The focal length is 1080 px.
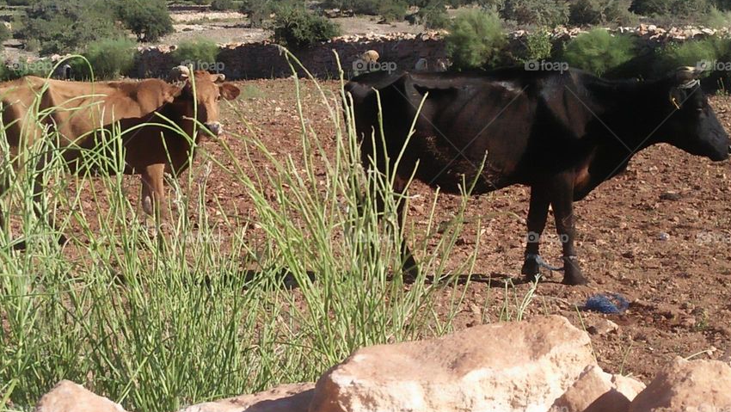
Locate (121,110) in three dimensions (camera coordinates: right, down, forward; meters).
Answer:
(-1.96, -0.77, 8.72)

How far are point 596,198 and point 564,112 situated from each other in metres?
2.02

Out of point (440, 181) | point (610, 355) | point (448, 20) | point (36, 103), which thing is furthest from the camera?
point (448, 20)

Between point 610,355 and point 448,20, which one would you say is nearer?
point 610,355

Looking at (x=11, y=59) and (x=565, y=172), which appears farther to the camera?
(x=11, y=59)

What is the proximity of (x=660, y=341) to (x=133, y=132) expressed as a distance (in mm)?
4385

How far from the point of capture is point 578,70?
7.31m

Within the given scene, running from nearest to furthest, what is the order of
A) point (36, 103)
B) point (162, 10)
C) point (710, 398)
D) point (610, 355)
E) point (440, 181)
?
point (710, 398)
point (36, 103)
point (610, 355)
point (440, 181)
point (162, 10)

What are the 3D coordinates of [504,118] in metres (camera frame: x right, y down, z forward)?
(0.89, -0.56, 6.98)

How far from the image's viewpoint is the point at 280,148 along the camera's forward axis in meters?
10.5

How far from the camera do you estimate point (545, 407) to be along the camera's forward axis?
6.80 ft

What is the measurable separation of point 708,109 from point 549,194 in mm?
1200

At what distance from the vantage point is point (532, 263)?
22.4 feet

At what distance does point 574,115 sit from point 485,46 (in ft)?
34.5

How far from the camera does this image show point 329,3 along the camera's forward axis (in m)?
45.4

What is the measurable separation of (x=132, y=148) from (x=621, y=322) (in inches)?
167

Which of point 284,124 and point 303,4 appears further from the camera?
point 303,4

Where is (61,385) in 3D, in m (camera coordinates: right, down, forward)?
(-0.52, 0.31, 1.85)

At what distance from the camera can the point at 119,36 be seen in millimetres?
30408

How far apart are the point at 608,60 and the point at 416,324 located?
12.8m

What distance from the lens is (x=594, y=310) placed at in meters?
6.24

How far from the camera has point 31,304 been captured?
291 cm

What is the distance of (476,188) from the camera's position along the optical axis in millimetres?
7077
